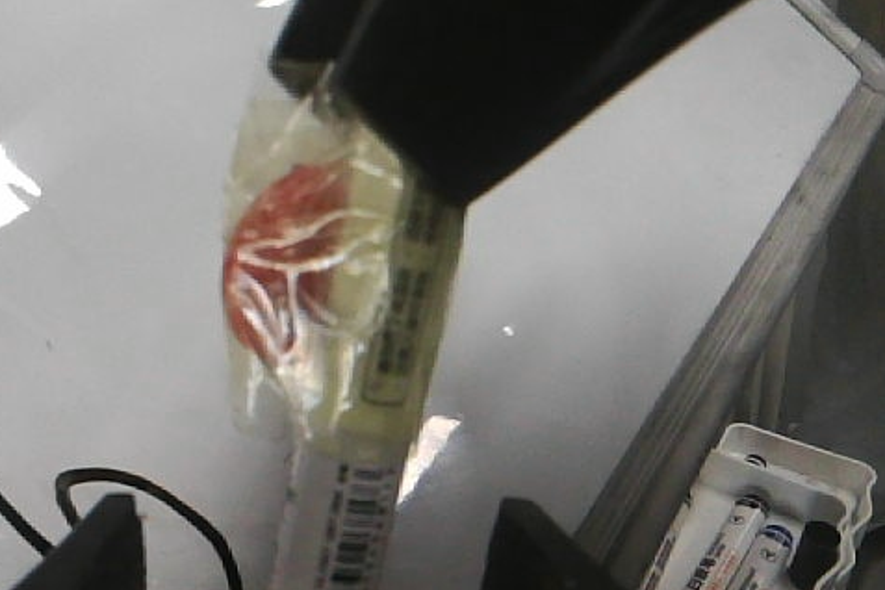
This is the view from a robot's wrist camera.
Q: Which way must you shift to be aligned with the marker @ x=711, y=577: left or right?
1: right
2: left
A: 1
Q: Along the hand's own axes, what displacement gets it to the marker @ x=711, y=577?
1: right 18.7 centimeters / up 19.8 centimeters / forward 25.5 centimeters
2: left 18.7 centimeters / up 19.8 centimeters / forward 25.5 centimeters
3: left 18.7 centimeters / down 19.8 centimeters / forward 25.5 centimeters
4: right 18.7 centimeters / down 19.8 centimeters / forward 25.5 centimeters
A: 4
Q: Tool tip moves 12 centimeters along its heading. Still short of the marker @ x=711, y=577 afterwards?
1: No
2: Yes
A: 2
